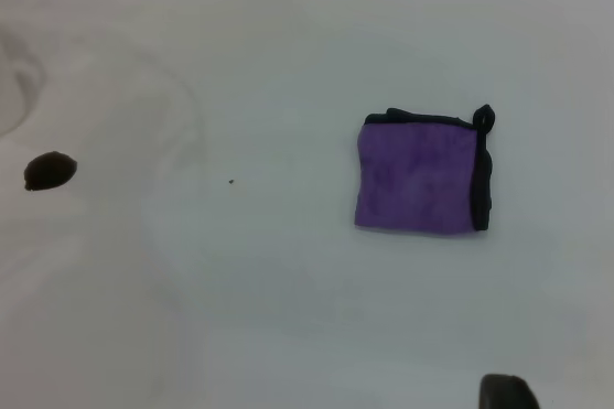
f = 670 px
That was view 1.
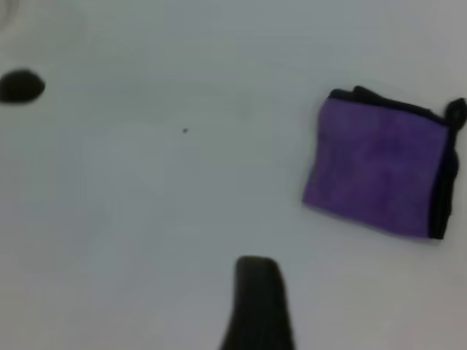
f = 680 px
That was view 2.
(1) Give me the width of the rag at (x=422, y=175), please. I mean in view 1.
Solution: ~11.3 centimeters.
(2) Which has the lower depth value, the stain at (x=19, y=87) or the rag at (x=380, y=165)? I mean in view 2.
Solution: The rag.
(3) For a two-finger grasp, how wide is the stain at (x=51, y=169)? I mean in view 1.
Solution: ~4.7 centimeters.
